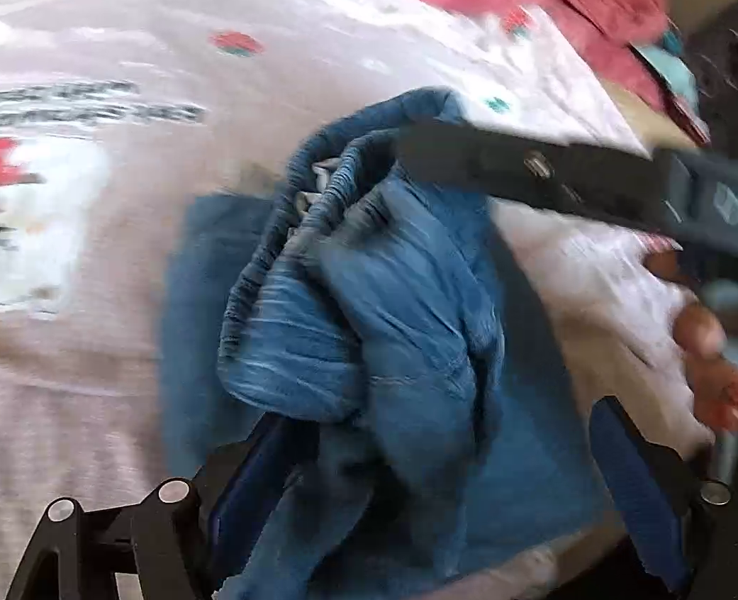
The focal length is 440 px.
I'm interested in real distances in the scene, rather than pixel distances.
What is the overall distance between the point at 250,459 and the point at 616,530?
20.6 centimetres

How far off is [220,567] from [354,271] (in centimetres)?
7.1

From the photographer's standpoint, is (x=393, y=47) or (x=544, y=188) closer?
(x=544, y=188)

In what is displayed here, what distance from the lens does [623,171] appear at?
0.075 meters

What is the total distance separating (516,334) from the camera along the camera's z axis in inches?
8.29

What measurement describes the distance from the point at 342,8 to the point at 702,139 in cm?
96.8

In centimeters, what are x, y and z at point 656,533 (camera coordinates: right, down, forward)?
(5.3, 4.6, 6.2)

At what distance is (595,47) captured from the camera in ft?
2.918

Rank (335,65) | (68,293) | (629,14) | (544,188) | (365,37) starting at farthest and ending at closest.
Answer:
(629,14)
(365,37)
(335,65)
(68,293)
(544,188)

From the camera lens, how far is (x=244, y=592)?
112 millimetres

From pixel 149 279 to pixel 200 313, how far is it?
5.2cm

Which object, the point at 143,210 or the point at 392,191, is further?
the point at 143,210

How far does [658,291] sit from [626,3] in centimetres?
113.2

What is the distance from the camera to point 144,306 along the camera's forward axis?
0.182 m

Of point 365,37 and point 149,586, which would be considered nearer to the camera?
point 149,586

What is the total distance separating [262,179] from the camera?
264 millimetres

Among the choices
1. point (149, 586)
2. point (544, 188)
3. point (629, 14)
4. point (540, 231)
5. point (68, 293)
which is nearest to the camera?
point (149, 586)

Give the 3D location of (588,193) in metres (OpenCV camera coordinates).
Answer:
(0.045, -0.022, 0.081)

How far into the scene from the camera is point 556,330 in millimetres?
251

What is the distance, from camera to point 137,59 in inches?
11.64

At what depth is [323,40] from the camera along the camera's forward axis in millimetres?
426

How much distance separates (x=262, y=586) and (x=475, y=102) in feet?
1.555

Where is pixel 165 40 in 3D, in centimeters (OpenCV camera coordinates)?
(-20.3, -23.7, 32.6)
